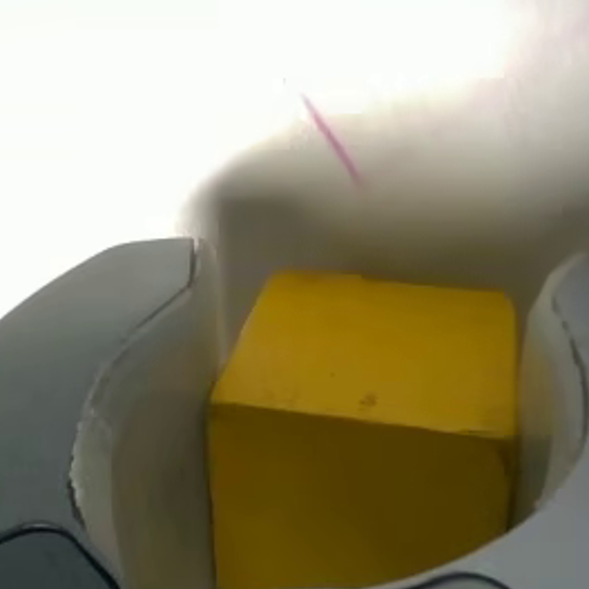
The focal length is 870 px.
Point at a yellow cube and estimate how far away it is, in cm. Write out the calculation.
Location: (364, 393)
Endpoints: (208, 435), (514, 435)
Span in the image = 514 - 208 = 306 px
Physical span: about 3.9 cm
Distance = focal length * physical span / span in the image = 870 * 3.9 / 306 = 11.1 cm
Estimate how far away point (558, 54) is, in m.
0.128
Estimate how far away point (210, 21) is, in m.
0.138
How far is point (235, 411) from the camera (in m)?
0.114
